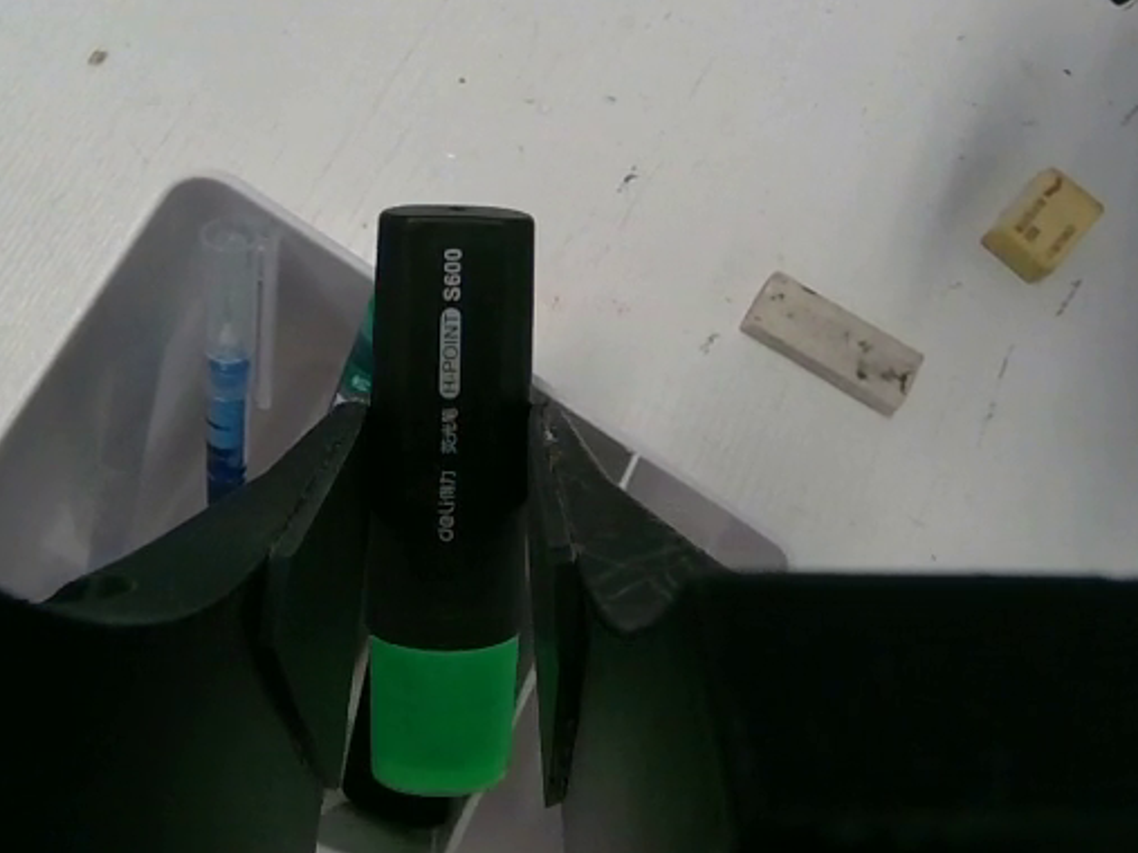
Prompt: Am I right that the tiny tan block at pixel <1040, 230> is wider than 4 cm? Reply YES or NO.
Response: NO

